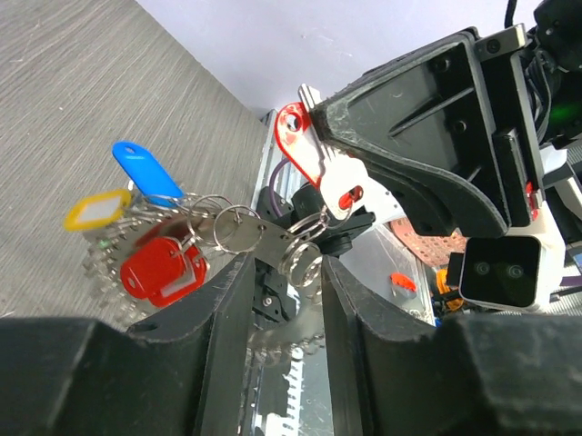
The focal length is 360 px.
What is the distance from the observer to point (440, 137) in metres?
0.168

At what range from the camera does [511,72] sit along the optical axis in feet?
0.521

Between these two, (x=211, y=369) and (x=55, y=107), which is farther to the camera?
(x=55, y=107)

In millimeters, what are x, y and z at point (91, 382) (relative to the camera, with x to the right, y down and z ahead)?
(-19, 16, 34)

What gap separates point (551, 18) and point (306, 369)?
16.25 inches

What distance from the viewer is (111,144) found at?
1.220ft

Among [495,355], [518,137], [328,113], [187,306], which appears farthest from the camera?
[518,137]

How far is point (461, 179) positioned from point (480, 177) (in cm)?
2.2

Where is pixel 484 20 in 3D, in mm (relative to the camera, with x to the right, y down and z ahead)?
(300, -309, 547)

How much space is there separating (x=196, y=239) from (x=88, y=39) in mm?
372

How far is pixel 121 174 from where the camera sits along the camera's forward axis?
36.6cm

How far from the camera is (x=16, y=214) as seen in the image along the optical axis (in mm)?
277

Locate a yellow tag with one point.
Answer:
(95, 209)

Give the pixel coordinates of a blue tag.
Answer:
(146, 167)

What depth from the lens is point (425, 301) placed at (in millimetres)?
867

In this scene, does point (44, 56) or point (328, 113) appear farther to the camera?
point (44, 56)

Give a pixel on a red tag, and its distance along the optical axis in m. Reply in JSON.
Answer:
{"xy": [165, 267], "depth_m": 0.176}

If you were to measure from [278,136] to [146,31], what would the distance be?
0.481m

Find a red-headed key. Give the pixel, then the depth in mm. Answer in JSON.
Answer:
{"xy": [305, 146], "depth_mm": 132}

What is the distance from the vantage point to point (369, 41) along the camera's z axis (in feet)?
1.907

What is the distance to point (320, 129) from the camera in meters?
0.132
